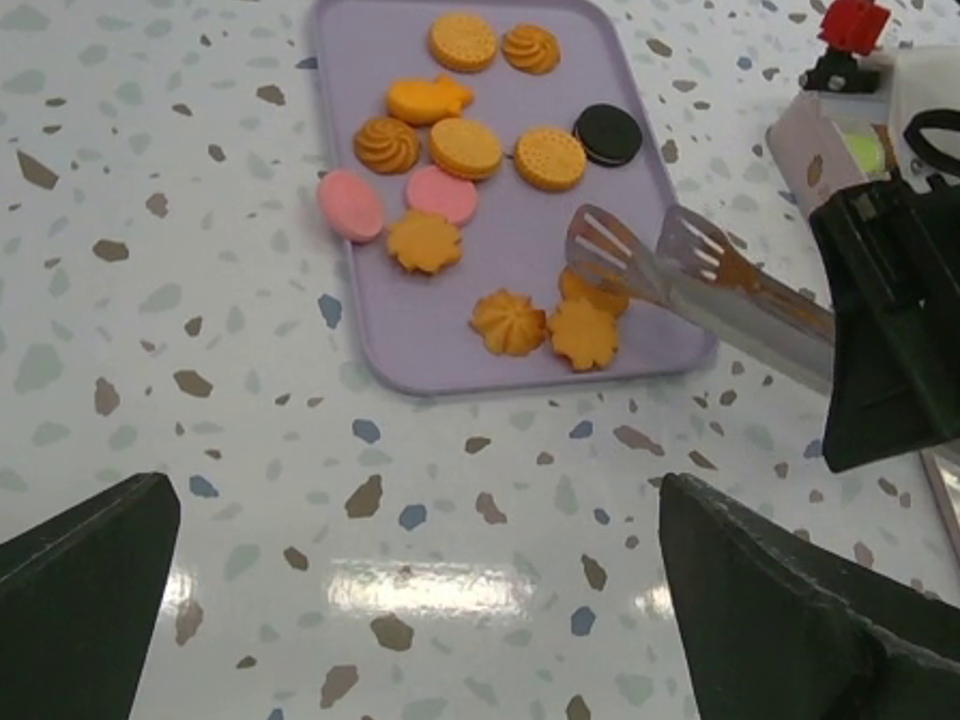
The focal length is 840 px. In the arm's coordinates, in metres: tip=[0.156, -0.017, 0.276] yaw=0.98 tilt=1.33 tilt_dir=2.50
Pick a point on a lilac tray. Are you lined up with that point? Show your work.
Lilac tray: pixel (419, 344)
Spot straight below the gripper: (318, 673)
Gap right in the image ≈ 0.043 m
Gap up in the image ≈ 0.173 m
Image right, in the arm's axes = (cos(yaw), sin(yaw)) = (cos(0.98), sin(0.98)) = (0.557, 0.830)
Image up, in the arm's axes = (-sin(yaw), cos(yaw)) = (-0.830, 0.557)
Move = gap right * image right + gap up * image up = 0.043 * (0.557, 0.830) + 0.173 * (-0.830, 0.557) = (-0.120, 0.132) m
New position = tip + move = (0.156, -0.017) + (-0.120, 0.132) = (0.036, 0.115) m
Distance to move = sqrt((-0.120)^2 + 0.132^2) = 0.178 m
Lined up (within 0.02 m)? 0.178 >= 0.02, so no
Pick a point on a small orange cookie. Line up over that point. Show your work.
Small orange cookie: pixel (426, 241)
Spot straight below the gripper: (318, 673)
Gap right in the image ≈ 0.043 m
Gap up in the image ≈ 0.232 m
Image right, in the arm's axes = (cos(yaw), sin(yaw)) = (cos(0.98), sin(0.98)) = (0.557, 0.830)
Image up, in the arm's axes = (-sin(yaw), cos(yaw)) = (-0.830, 0.557)
Move = gap right * image right + gap up * image up = 0.043 * (0.557, 0.830) + 0.232 * (-0.830, 0.557) = (-0.169, 0.165) m
New position = tip + move = (0.156, -0.017) + (-0.169, 0.165) = (-0.013, 0.148) m
Distance to move = sqrt((-0.169)^2 + 0.165^2) = 0.236 m
Lined up to begin with (within 0.02 m)? 0.236 >= 0.02, so no
